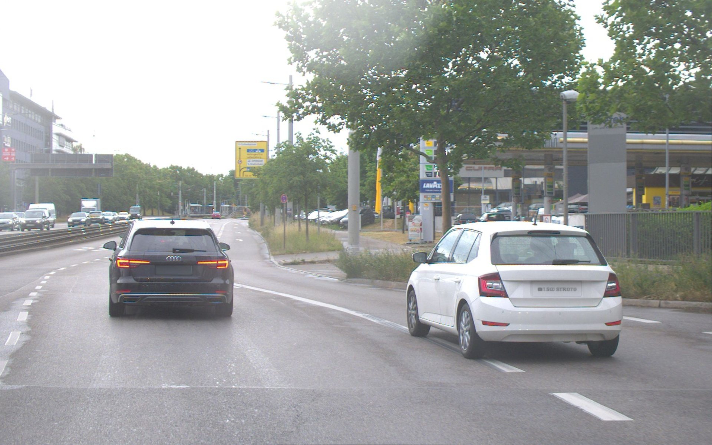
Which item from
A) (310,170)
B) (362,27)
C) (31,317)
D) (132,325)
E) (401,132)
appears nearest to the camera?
(132,325)

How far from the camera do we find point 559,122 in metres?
30.3

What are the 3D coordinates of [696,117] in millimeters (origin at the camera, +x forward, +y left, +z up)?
(21639, -5840, 1703)

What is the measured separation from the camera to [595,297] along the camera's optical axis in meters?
12.5

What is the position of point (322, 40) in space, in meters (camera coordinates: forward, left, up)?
(31.72, 0.77, 4.40)

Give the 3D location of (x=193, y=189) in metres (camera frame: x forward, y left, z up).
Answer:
(17.13, 2.16, 0.38)

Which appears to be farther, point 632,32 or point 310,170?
point 310,170

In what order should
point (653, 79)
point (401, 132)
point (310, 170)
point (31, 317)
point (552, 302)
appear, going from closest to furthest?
point (552, 302)
point (31, 317)
point (653, 79)
point (401, 132)
point (310, 170)

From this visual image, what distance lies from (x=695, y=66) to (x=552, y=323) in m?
11.2

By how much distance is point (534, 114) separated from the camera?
30338 millimetres

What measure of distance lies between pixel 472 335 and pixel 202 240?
16.8 ft

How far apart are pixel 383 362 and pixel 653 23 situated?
32.5 feet

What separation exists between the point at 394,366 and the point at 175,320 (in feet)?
18.0

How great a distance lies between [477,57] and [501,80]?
3.11 m

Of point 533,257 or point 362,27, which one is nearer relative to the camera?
point 533,257

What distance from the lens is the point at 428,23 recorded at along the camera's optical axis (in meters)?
27.9

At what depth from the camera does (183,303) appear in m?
17.1

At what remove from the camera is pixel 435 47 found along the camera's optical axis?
2759 cm

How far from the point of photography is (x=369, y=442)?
865 cm

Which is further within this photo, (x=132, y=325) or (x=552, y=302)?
(x=132, y=325)

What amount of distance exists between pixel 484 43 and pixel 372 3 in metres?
3.00

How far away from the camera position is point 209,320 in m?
17.2

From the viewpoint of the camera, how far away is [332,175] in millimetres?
61569
